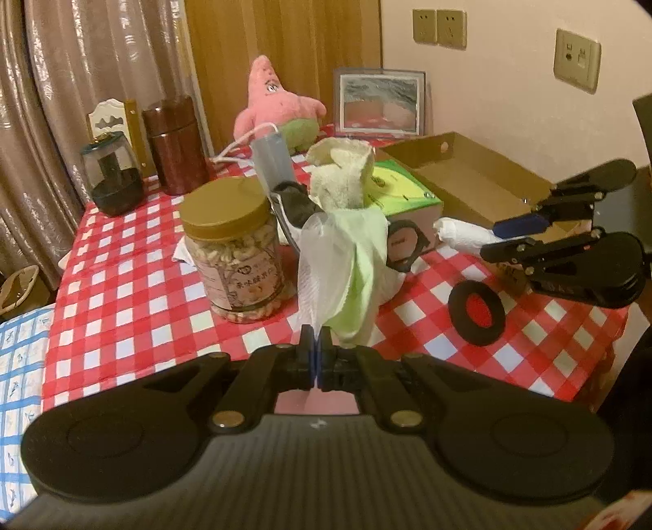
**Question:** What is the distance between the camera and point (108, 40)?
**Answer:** Looks like 90.3 cm.

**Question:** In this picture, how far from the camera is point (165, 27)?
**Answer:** Roughly 100.4 cm.

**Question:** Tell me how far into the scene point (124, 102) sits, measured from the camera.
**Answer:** I'd estimate 84.3 cm.

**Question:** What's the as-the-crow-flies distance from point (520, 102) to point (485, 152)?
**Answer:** Best guess: 13.4 cm.

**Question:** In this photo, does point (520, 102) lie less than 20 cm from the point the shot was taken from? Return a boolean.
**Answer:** false

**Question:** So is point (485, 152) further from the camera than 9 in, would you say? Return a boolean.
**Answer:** true

